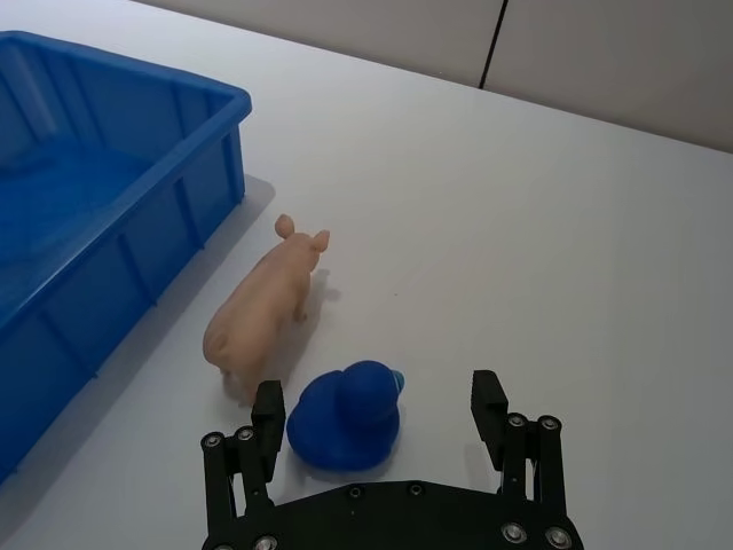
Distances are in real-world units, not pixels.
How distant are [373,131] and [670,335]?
10.54 inches

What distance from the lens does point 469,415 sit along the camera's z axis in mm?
225

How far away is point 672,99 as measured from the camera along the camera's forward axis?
415 mm

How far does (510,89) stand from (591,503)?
394 mm

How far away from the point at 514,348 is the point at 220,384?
15.9 centimetres

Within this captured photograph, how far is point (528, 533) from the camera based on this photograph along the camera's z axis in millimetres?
100

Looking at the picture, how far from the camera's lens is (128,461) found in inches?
7.69

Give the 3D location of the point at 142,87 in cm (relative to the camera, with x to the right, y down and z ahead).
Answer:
(-14.0, -11.9, 28.3)

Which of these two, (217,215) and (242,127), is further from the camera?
(242,127)

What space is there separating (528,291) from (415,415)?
0.115 metres

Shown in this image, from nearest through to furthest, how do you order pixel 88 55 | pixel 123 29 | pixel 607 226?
1. pixel 88 55
2. pixel 607 226
3. pixel 123 29

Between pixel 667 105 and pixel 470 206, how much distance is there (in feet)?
0.816

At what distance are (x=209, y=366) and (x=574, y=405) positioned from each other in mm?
190

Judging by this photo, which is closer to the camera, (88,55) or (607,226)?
(88,55)

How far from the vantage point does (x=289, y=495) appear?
0.634 ft

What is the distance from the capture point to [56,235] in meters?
0.271

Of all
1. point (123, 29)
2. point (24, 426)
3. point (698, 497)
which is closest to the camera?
point (24, 426)

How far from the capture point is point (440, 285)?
280mm

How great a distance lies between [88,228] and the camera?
18.7 cm

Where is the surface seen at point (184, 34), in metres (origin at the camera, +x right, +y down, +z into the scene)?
(-0.191, -0.256, 0.476)

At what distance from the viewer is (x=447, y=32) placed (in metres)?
0.443

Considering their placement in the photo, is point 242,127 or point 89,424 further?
point 242,127

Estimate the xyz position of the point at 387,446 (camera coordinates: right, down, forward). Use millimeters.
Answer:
(10, 75, 198)
